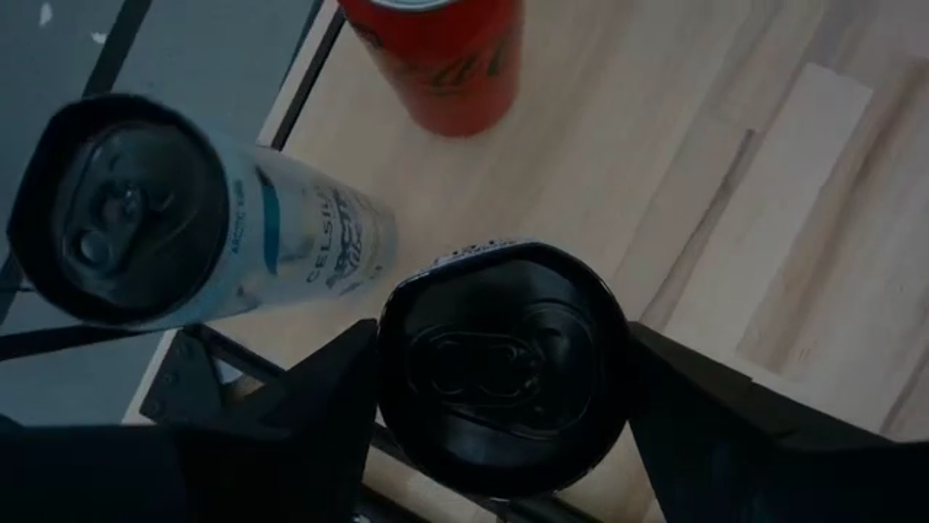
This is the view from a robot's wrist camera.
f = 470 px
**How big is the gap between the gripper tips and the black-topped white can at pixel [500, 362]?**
Roughly 12 millimeters

